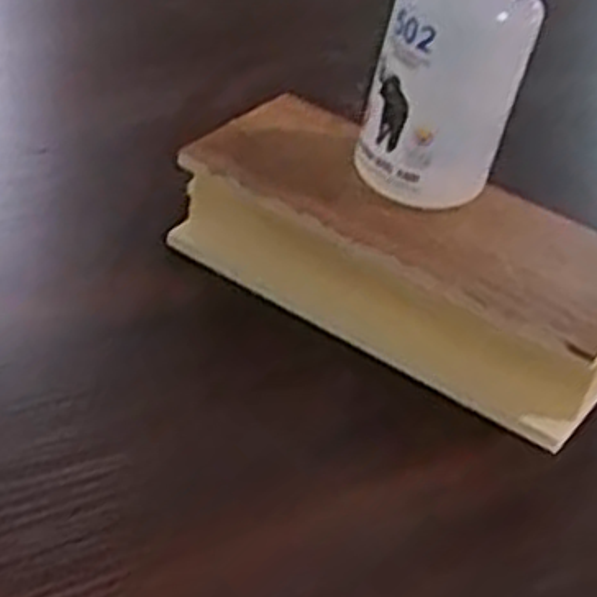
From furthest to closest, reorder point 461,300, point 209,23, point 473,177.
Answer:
1. point 209,23
2. point 473,177
3. point 461,300

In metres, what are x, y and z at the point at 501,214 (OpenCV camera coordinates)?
(0.072, -0.030, 0.429)

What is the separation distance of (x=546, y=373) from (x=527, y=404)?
0.014m

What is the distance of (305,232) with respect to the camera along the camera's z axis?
0.400 metres

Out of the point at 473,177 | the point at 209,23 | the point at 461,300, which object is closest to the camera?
the point at 461,300

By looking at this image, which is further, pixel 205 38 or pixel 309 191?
pixel 205 38

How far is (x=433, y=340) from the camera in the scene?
0.398 m

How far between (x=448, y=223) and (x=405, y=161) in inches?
1.19

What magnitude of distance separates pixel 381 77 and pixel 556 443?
135 mm

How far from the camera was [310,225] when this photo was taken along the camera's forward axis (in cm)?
39.8

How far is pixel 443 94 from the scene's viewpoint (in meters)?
0.426

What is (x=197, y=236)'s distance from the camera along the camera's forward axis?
17.06 inches

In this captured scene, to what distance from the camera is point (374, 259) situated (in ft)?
1.286

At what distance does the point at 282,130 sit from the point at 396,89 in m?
0.075

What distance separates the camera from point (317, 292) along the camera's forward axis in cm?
40.9

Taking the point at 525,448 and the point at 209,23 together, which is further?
the point at 209,23

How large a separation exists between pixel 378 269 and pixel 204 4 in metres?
0.400

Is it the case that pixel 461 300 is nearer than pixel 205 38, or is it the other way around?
pixel 461 300

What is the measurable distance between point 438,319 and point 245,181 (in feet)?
0.277

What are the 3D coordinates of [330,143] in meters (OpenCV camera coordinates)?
(0.012, -0.059, 0.456)

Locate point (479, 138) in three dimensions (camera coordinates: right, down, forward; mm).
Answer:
(62, -55, 418)

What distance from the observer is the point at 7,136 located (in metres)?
0.928

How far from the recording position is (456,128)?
1.389 feet
